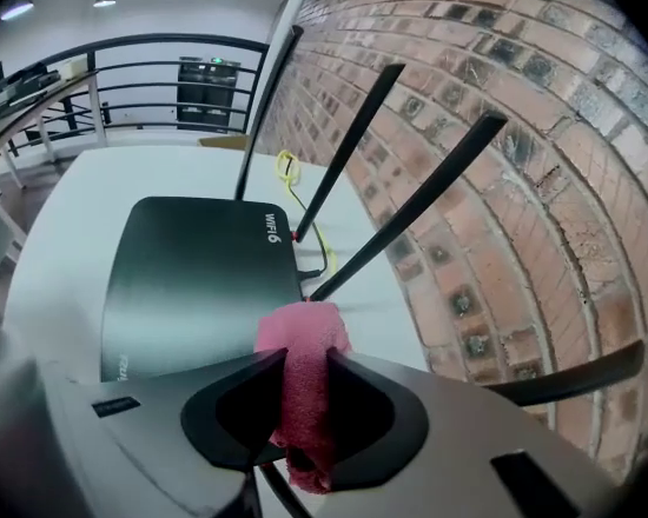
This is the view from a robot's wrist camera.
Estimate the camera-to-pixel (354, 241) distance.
314 mm
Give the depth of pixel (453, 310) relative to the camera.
235 mm
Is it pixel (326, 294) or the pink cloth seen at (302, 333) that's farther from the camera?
Pixel (326, 294)
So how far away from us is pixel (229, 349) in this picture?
117 mm
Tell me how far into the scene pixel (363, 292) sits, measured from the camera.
266 mm
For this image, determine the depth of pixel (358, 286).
269 mm
